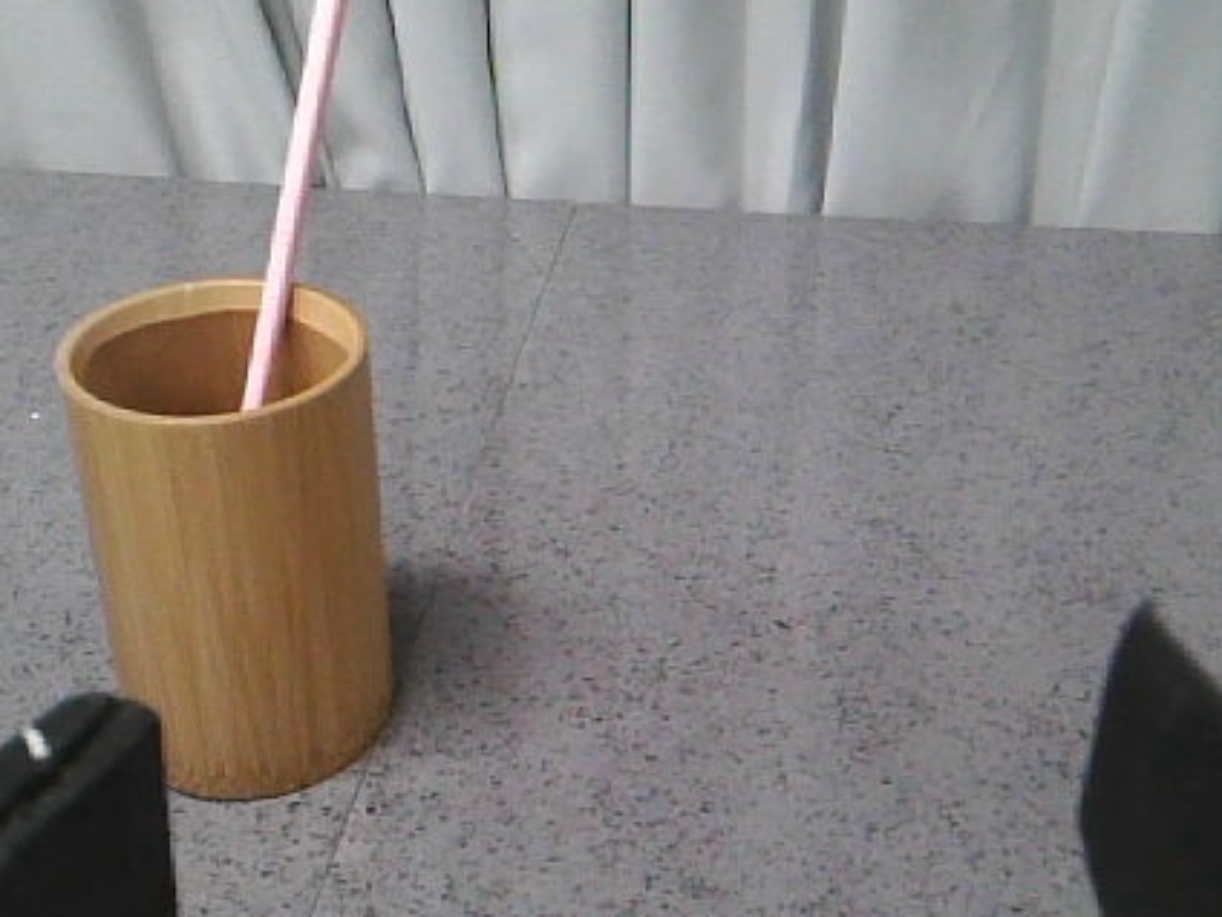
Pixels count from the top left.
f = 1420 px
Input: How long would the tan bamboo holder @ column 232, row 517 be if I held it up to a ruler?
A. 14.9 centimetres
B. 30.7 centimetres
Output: A
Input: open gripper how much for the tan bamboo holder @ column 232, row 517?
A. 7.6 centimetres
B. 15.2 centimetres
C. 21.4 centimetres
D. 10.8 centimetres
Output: A
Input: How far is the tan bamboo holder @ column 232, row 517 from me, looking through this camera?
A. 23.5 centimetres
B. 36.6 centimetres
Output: B
